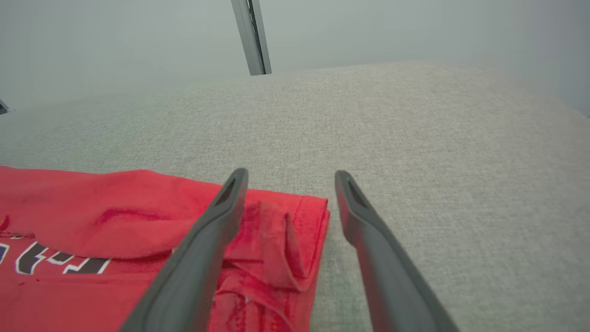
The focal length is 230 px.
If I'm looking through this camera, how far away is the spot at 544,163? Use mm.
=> approx. 164 mm
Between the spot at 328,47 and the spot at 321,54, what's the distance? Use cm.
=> approx. 2.5 cm
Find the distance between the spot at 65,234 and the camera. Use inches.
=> approx. 5.7 in
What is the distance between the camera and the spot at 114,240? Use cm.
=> approx. 13.7 cm
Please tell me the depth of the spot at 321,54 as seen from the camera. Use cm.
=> approx. 58.9 cm
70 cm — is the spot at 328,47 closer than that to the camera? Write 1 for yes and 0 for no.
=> 1
